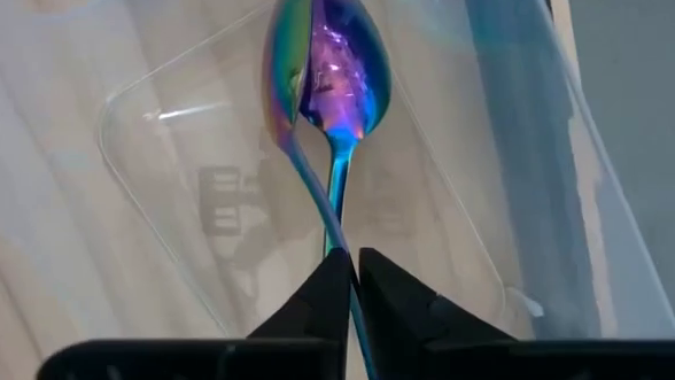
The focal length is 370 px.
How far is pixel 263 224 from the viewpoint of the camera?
6.28 inches

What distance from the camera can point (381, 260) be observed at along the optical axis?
0.096 metres

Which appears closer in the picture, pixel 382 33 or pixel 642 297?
pixel 382 33

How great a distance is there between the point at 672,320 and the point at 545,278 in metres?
0.072

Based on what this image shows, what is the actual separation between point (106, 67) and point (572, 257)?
0.722 feet

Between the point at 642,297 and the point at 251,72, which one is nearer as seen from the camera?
the point at 251,72

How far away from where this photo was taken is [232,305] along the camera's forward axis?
0.536 feet

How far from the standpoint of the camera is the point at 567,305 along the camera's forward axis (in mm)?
180

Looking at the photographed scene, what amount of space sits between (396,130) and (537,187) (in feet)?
0.230

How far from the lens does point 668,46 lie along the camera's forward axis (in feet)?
0.544

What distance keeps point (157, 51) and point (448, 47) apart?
118mm

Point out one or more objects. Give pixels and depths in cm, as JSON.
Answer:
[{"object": "rainbow spoon", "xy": [332, 69], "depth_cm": 11.2}]

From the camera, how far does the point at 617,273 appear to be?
0.180 meters

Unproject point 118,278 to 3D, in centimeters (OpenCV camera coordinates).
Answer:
(-9.5, 3.9, 15.6)

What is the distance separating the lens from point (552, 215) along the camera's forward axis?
17.2cm

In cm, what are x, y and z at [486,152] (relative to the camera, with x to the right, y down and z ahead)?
(6.5, -1.7, 16.5)

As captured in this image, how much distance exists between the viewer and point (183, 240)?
0.515 feet

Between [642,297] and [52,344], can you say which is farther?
[642,297]
